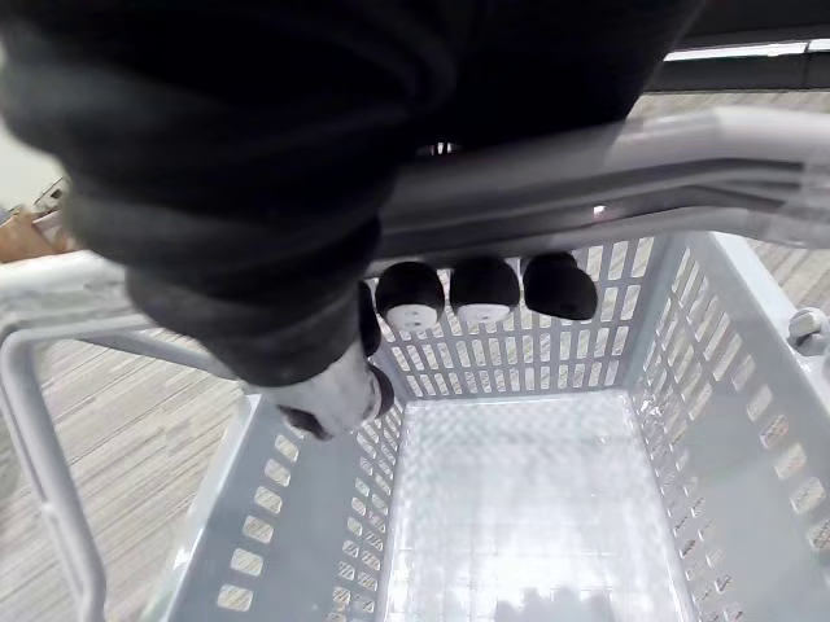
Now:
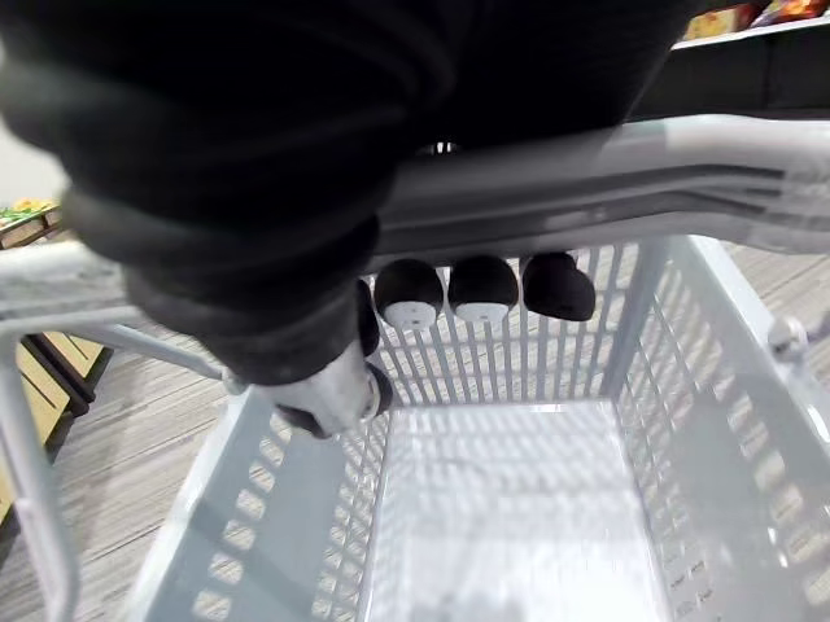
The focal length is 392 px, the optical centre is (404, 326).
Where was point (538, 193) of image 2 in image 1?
on the gripper
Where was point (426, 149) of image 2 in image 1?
on the gripper
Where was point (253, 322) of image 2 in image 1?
on the gripper
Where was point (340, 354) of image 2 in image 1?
on the gripper
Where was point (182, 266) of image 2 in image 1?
on the gripper
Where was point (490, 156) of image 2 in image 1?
on the gripper
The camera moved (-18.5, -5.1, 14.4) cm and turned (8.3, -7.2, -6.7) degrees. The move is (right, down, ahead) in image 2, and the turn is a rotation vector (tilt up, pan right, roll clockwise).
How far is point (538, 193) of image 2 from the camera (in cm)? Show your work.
Same point in image 1: it moves with the camera, so can't triangulate
Depth ≈ 7.2 cm
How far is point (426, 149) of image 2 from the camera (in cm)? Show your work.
Same point in image 1: it moves with the camera, so can't triangulate
Depth ≈ 7.7 cm
